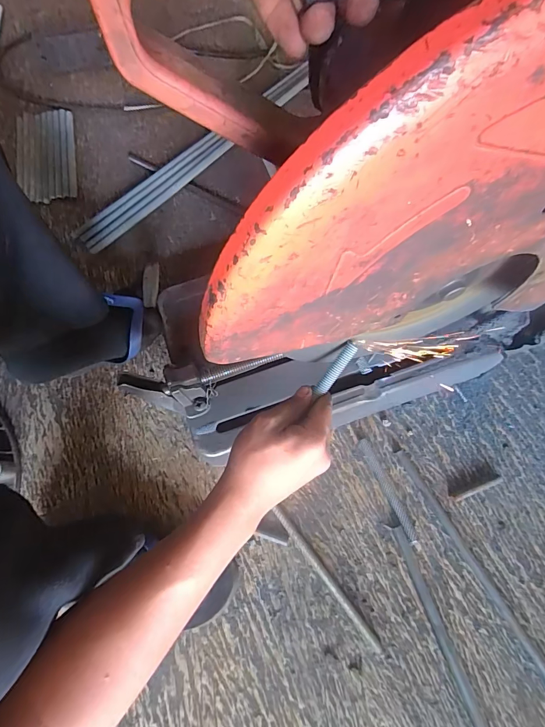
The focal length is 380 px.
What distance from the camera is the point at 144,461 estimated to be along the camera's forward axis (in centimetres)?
52.6

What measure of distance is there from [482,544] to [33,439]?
626 mm

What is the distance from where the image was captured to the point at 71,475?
523 mm

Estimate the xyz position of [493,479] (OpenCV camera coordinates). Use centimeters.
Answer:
(29.4, 15.5, 50.0)

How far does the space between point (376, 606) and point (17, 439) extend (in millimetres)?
534

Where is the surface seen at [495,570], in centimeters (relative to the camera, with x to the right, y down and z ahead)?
(27.6, 25.6, 46.5)

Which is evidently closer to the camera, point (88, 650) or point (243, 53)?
point (243, 53)

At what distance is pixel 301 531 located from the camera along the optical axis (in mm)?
488

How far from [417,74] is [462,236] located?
0.090 meters

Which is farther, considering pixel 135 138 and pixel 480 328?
pixel 135 138

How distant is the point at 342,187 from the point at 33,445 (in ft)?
1.882

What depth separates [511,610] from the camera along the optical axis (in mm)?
451

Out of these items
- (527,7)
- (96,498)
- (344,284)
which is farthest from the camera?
(96,498)

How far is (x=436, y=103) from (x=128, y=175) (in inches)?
27.71

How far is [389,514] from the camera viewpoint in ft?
1.618

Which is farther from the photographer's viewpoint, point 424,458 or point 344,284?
point 424,458

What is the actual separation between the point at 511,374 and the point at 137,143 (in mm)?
759

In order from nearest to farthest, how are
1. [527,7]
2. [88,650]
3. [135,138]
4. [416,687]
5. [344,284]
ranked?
1. [527,7]
2. [344,284]
3. [88,650]
4. [416,687]
5. [135,138]

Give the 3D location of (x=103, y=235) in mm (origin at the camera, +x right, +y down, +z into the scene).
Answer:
(-282, -215, 630)

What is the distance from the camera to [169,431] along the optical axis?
53.9cm

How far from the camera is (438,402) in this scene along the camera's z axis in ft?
1.774

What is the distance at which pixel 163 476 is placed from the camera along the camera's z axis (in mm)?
520

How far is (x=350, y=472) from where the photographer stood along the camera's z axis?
0.513m
